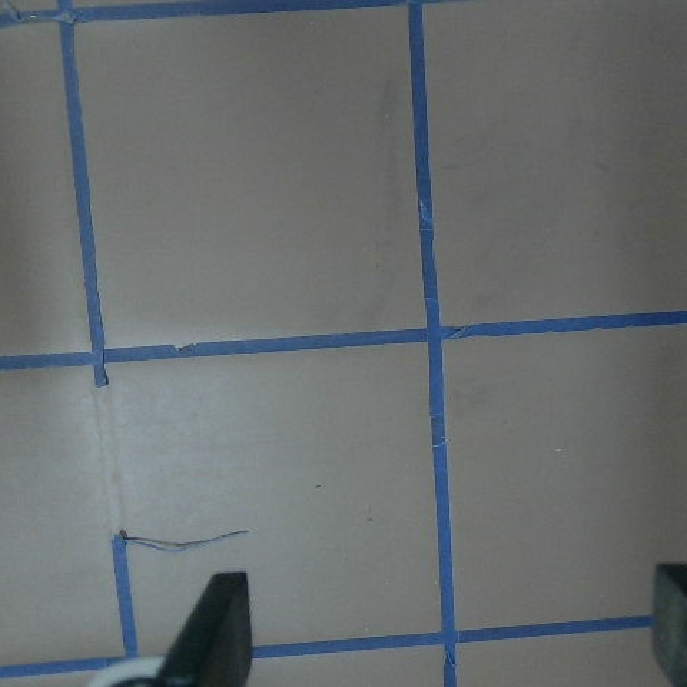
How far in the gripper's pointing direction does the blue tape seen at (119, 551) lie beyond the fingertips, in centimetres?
33.4 cm
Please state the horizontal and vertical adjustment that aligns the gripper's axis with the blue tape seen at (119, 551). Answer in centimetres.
22.8 cm to the left / 13.7 cm down
